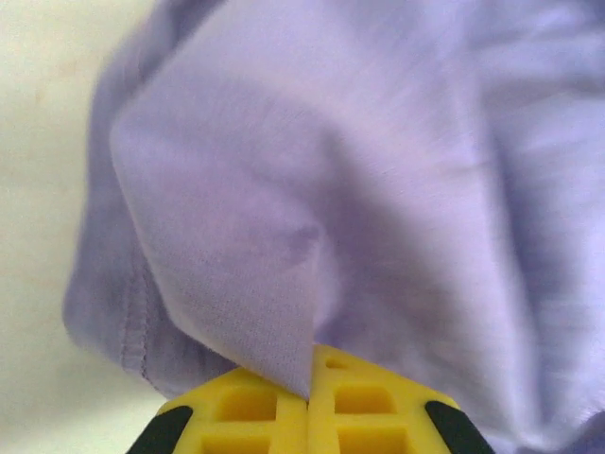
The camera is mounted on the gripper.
How much is the distance from pixel (284, 355) to pixel (100, 85)? (Unit: cm)
Answer:
11.0 cm
How far from the camera would you say pixel (66, 381) is? (Unit: cm)
Answer:
11.1 cm
What's the length of the vector from pixel (61, 231) to pixel (353, 358)? (Unit: cm)
Answer:
9.7 cm
what is distance of pixel (61, 231) to the camera
(Unit: cm)
Answer:
11.6 cm
Hey, which is nearer the camera, pixel (61, 156) or pixel (284, 355)?
Answer:
pixel (284, 355)
Does pixel (353, 358) appear deeper in the image than pixel (49, 403)?
Answer:
no
Estimate depth: pixel (100, 85). (Unit: cm)
Answer:
12.5 cm
distance from pixel (66, 381) to pixel (49, 403)? (Unit: cm)
Answer:
0.7 cm
